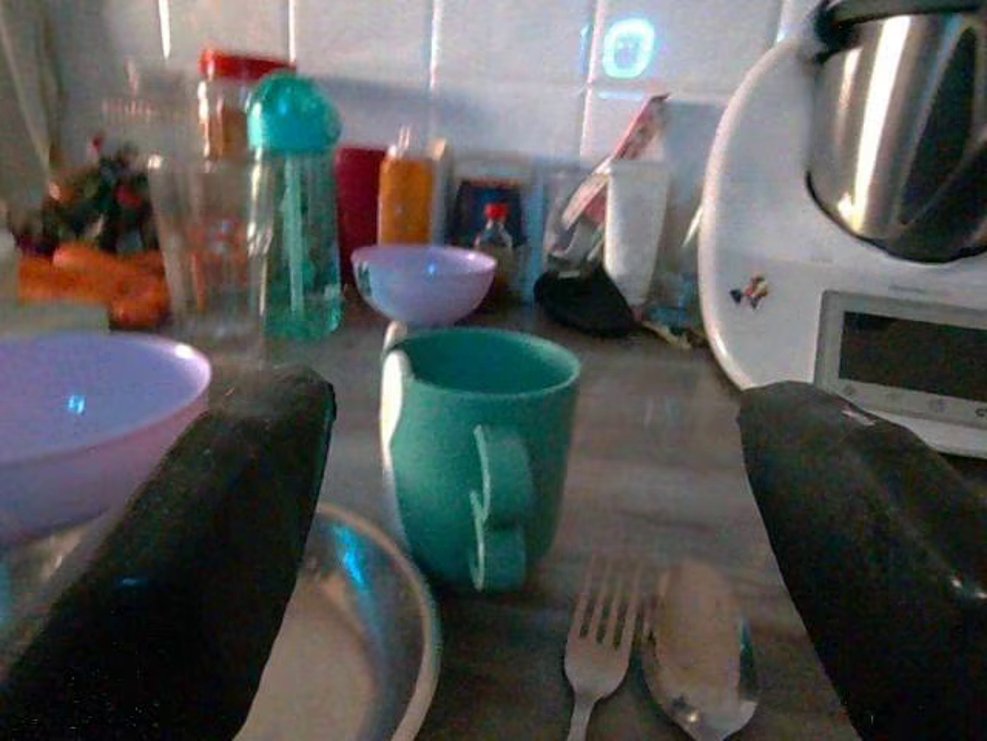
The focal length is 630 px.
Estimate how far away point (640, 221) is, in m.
0.62
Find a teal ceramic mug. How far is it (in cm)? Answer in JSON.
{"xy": [478, 402], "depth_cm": 21.1}
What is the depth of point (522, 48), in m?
0.69
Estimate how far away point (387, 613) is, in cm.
20.2
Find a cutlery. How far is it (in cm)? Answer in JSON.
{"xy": [597, 649], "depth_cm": 21.9}
